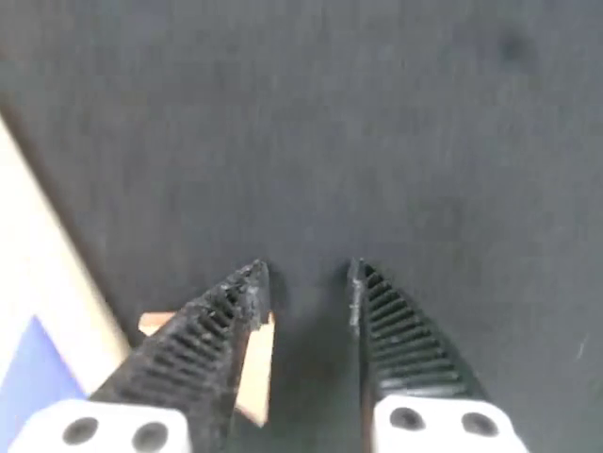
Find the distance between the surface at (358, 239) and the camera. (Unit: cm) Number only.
14.0
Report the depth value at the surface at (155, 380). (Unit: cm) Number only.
8.5
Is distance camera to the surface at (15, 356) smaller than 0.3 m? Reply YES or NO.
YES
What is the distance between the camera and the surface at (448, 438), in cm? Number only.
7.1
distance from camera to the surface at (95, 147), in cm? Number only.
11.9
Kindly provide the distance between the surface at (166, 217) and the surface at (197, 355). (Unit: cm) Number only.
4.9
